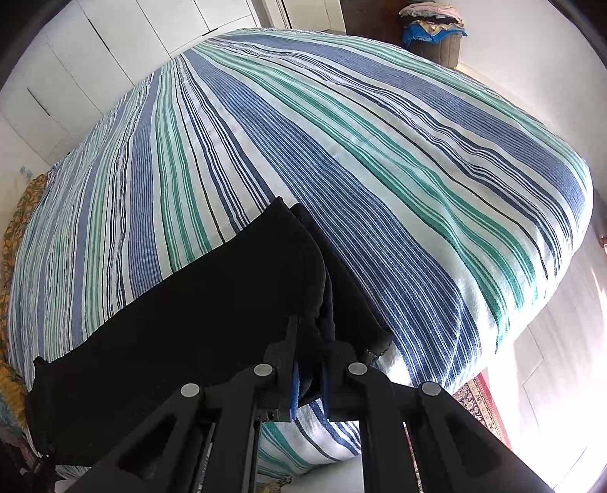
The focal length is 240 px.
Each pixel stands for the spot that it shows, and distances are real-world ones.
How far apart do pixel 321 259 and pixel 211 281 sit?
0.276 feet

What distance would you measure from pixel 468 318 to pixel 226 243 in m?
0.179

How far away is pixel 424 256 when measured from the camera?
0.141 meters

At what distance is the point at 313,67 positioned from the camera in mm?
304

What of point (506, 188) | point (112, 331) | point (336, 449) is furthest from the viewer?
point (112, 331)

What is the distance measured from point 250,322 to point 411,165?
0.176m

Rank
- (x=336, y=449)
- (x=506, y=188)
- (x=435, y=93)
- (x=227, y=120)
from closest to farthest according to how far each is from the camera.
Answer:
(x=336, y=449)
(x=506, y=188)
(x=435, y=93)
(x=227, y=120)

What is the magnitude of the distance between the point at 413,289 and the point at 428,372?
0.052 m

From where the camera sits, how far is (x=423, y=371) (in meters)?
0.110

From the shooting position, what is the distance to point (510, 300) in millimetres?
110

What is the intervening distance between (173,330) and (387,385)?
15.8 cm

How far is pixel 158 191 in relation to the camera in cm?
26.4

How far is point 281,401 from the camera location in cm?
6.5

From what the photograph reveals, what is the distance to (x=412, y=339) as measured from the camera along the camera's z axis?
118 mm

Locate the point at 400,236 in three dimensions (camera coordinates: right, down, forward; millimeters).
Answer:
(67, -7, 154)

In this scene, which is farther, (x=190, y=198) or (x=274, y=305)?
(x=190, y=198)

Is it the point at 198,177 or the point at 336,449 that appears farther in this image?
the point at 198,177

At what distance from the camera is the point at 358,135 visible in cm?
20.9

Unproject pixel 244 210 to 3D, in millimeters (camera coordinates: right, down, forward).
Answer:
(-51, -32, 203)

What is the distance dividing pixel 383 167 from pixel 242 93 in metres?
0.278

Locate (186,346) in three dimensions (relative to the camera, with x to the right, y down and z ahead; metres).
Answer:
(-0.084, 0.070, 0.144)

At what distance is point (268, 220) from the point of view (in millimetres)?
178

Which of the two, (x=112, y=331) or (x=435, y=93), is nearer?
(x=112, y=331)
